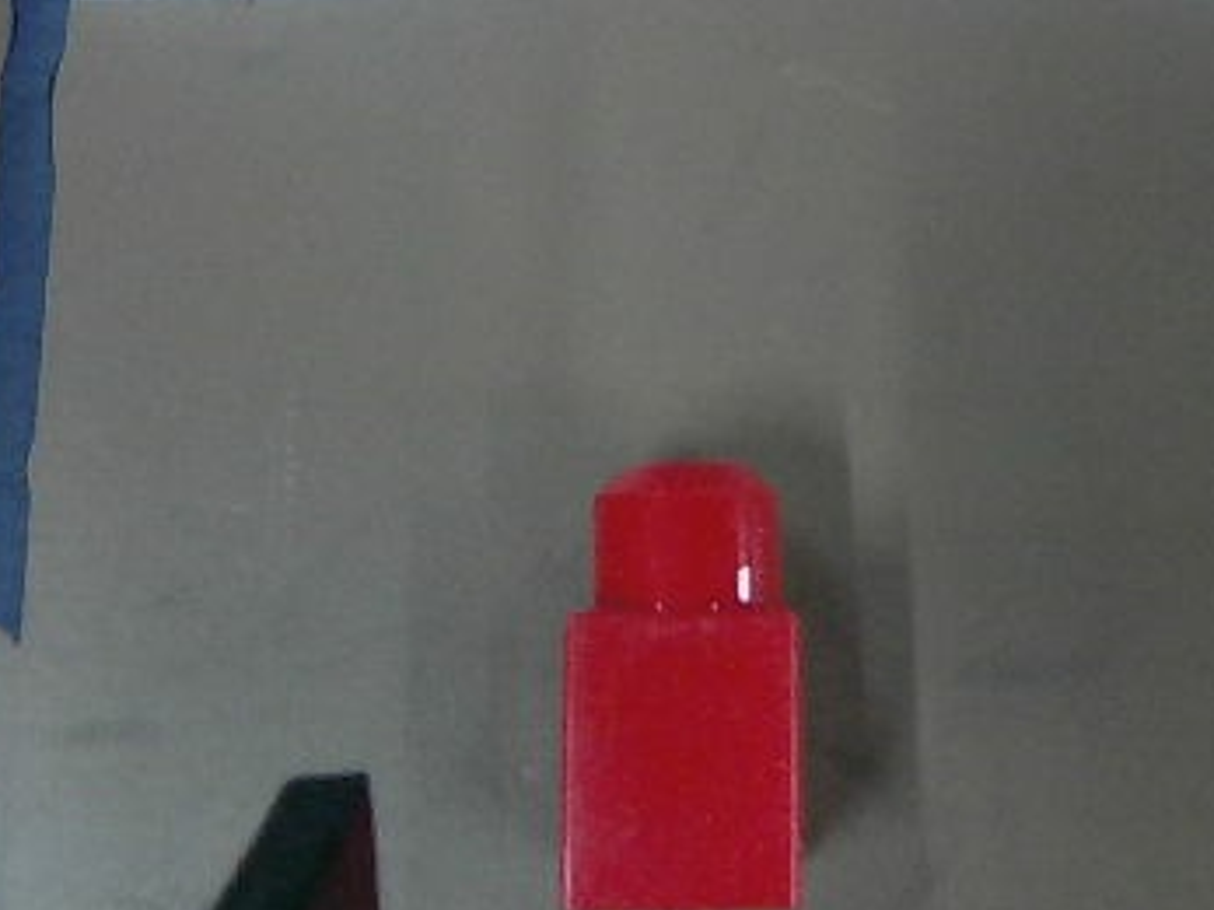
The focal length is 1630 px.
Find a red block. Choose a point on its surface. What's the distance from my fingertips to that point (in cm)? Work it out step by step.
Where the fingertips would meet: at (861, 806), depth ≈ 16.0 cm
Red block: at (683, 649), depth ≈ 21.1 cm
Forward = object depth - fingertip depth = 21.1 - 16.0 = 5.1 cm
Right of the fingertips ≈ -1.9 cm
Down from the fingertips ≈ -0.2 cm
Straight-line distance = √(forward² + right² + down²) = √(5.1² + (-1.9)² + (-0.2)²) = 5.4 cm
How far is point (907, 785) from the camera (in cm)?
24.0
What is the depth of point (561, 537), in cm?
24.8
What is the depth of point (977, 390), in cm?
25.1
